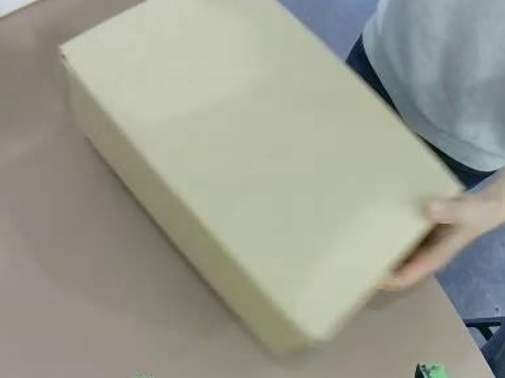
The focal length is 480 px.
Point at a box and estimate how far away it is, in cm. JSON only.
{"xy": [272, 166], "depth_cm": 40.1}
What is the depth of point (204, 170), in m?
0.394
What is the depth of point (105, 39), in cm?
42.0
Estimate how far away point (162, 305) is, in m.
0.473
